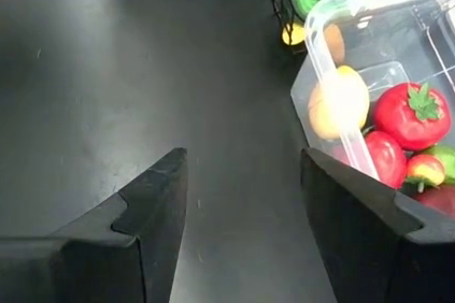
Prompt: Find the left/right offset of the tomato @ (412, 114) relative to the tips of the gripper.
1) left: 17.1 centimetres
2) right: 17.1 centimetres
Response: 2)

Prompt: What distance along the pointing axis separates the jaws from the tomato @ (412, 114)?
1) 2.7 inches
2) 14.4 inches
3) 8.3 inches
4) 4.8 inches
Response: 3)

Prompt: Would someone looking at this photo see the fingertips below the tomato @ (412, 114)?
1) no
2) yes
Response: 2)

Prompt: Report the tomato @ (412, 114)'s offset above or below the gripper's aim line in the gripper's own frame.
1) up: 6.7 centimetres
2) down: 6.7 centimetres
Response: 2)

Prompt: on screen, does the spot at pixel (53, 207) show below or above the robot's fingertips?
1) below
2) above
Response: 1)

